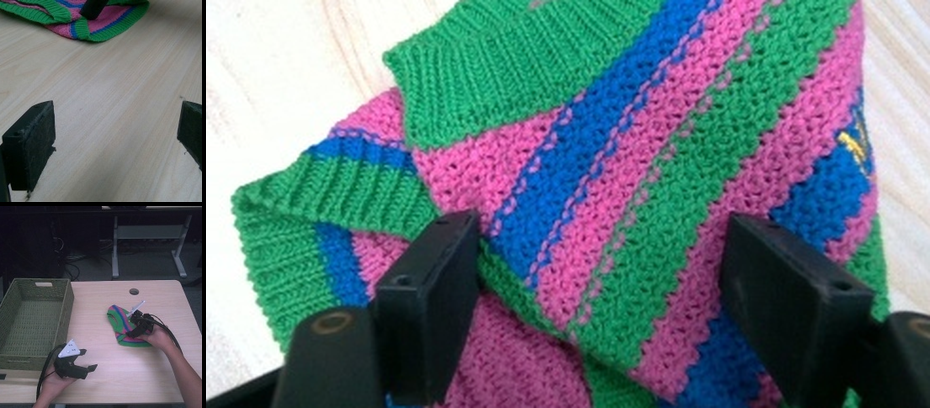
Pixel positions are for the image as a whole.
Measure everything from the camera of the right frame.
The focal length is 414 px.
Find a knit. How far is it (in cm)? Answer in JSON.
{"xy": [633, 181], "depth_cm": 8.5}
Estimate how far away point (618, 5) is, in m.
0.09
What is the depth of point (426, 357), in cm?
6.2
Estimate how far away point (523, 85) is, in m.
0.09
